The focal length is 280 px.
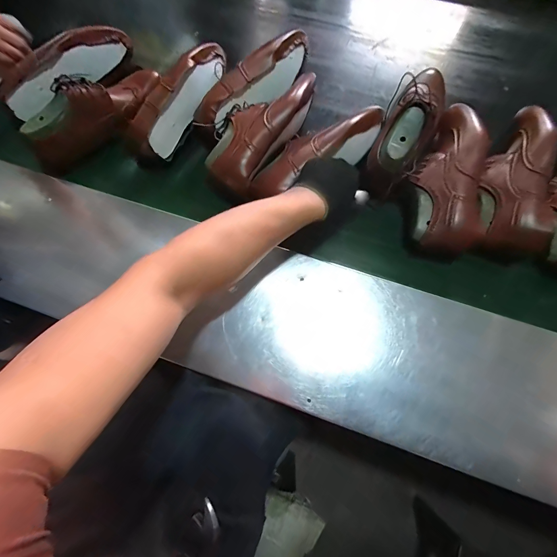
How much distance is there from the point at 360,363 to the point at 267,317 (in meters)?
0.151

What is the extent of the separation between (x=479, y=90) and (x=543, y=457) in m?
0.674

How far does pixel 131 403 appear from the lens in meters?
0.400

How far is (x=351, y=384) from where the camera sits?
402 mm

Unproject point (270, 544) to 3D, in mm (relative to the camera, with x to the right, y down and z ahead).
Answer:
(-14, 472, 503)

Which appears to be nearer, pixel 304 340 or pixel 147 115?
pixel 304 340

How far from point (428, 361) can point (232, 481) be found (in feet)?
1.105

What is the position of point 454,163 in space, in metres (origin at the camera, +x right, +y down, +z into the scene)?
(0.276, -0.181, 0.447)

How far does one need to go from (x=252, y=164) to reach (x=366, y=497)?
4.054 feet

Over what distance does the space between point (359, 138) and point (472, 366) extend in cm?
39.1

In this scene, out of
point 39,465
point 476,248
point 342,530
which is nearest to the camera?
point 39,465

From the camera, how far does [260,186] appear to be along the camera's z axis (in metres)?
0.471

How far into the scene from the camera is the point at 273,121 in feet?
1.545

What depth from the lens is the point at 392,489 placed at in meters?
1.044

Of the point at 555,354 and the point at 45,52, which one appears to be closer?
the point at 555,354

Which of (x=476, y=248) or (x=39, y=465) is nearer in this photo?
(x=39, y=465)

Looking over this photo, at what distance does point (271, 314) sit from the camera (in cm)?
43.1

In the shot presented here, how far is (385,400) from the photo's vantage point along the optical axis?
0.393 m

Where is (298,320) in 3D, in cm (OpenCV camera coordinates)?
(3.0, 6.4, 43.2)

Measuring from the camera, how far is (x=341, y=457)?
116.6 cm

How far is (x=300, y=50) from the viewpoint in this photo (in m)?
0.549

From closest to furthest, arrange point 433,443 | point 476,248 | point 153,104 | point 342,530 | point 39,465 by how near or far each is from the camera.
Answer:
point 39,465, point 433,443, point 476,248, point 153,104, point 342,530

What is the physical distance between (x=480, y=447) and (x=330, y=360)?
22.2cm
